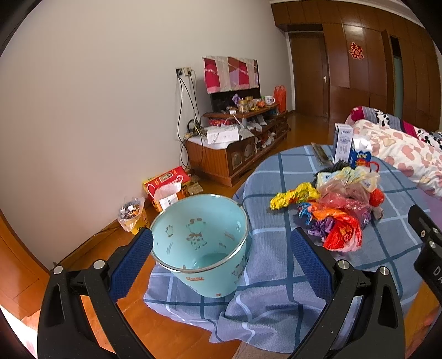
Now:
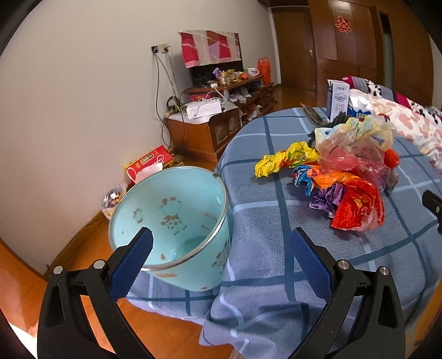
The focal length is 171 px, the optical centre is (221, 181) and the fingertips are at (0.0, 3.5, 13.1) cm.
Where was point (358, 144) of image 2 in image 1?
[350, 186]
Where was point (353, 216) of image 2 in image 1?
[338, 241]
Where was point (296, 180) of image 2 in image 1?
[300, 213]
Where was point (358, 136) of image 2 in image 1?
[349, 182]
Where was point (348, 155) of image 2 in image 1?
[337, 198]
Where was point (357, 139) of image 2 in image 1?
[348, 183]
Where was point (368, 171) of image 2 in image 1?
[353, 209]
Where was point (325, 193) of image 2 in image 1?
[320, 223]
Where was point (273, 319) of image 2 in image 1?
[275, 315]
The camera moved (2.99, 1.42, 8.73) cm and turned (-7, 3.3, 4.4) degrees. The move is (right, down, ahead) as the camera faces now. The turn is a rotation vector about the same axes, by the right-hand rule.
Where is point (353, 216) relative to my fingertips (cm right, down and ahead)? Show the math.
In image 1: (338, 241)
Lens distortion: too large to triangulate
Depth: about 15.3 cm
Right of the camera: about 15.4 cm
Down from the camera: about 4.1 cm
Offset = (right, down, depth) - fingertips = (15.4, 4.1, 15.3) - (0.0, 3.5, 13.1) = (15.4, 0.6, 2.2) cm
Between the fingers? no
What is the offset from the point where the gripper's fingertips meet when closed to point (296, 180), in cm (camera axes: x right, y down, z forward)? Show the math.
In image 1: (300, 213)
Lens distortion: small
Corrected for the turn = (300, 213) rotated by (7, -3.3, -4.4) degrees = (289, 186)
Disparity in x = 289 - 296 = -7 px, too small to triangulate
Depth: about 22.3 cm
Right of the camera: about 10.5 cm
Down from the camera: about -0.2 cm
Offset = (right, down, depth) - fingertips = (10.5, -0.2, 22.3) - (0.0, 3.5, 13.1) = (10.5, -3.7, 9.2) cm
Between the fingers? no
